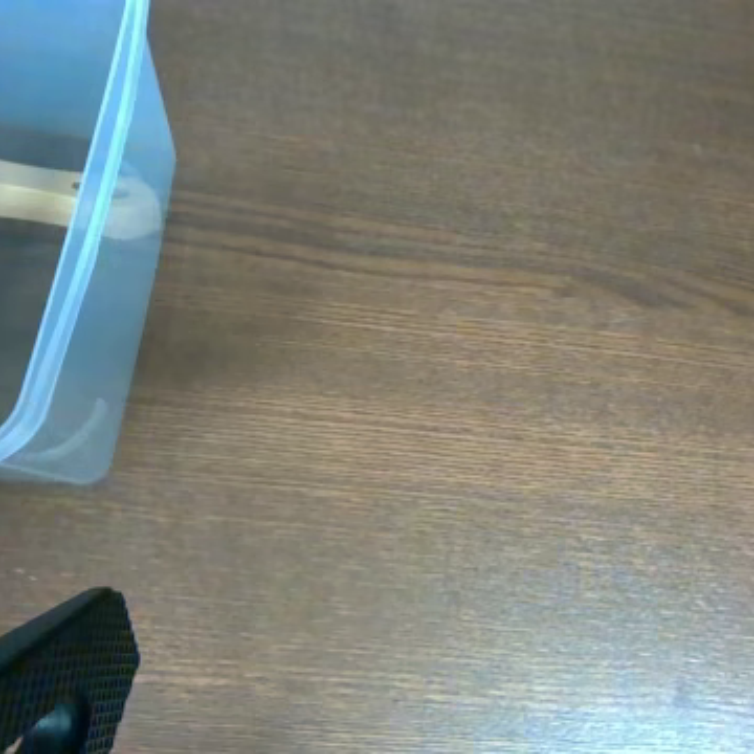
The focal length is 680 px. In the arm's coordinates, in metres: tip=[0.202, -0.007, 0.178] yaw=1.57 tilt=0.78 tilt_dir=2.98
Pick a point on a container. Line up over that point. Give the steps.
Container: at (17, 80)
Going straight down, the gripper lands at: (376, 616)
Offset right in the image ~ -0.164 m
Offset up in the image ~ 0.213 m
Image right, in the arm's axes = (cos(yaw), sin(yaw)) = (cos(1.57), sin(1.57)) = (0.001, 1.000)
Image up, in the arm's axes = (-sin(yaw), cos(yaw)) = (-1.000, 0.001)
Move = offset right * image right + offset up * image up = -0.164 * (0.001, 1.000) + 0.213 * (-1.000, 0.001) = (-0.213, -0.164) m
New position = tip + move = (0.202, -0.007) + (-0.213, -0.164) = (-0.011, -0.171) m
Length of the move = sqrt((-0.213)**2 + (-0.164)**2) = 0.269 m
Already lined up (within 0.02 m)? 0.269 >= 0.02, so no
